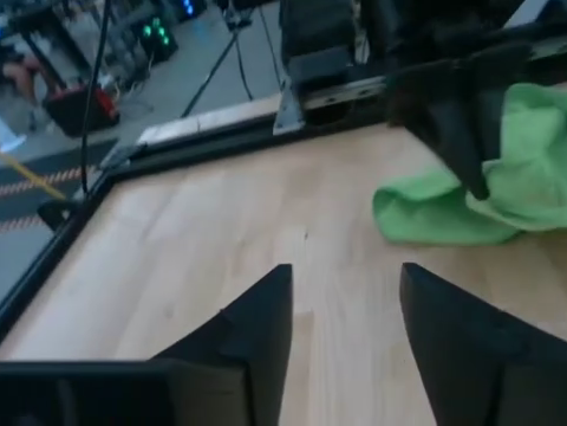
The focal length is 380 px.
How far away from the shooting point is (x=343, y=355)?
0.279 meters

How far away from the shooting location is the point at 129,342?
1.198 feet

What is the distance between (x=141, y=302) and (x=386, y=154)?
12.49 inches

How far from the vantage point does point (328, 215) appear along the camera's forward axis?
0.402 meters

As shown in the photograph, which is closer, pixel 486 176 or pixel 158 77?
pixel 486 176

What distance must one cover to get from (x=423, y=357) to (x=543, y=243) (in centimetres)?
26.7

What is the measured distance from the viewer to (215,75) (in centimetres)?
391.1

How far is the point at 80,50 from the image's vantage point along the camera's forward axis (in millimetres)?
3946

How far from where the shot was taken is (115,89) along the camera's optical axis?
3930mm

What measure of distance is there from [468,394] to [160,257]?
421mm

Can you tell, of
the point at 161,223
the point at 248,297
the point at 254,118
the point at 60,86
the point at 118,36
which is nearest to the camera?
the point at 248,297

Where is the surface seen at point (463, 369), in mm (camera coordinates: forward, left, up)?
(69, -34, -29)

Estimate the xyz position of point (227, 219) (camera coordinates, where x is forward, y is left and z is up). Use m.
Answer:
(0.459, 0.065, -0.008)

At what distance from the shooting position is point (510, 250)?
0.294 metres

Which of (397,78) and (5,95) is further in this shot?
(5,95)

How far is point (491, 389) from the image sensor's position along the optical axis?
0.059 metres

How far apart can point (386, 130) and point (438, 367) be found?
44.4 centimetres
